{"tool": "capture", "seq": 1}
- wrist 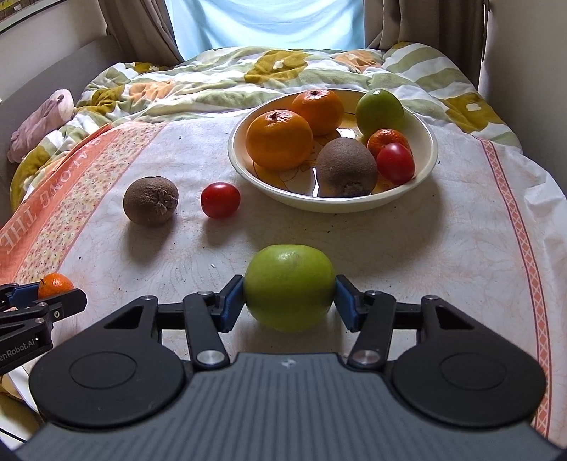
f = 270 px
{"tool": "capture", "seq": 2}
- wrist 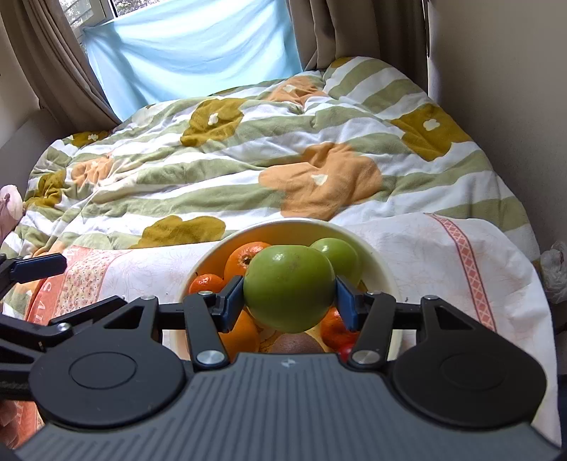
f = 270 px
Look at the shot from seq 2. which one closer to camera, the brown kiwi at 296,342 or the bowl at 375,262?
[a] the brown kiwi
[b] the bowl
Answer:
[a]
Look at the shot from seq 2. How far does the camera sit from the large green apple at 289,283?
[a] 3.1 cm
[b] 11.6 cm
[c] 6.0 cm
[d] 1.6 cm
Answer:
[b]
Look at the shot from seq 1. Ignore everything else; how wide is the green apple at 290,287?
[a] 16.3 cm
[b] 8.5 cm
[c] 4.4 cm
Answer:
[c]
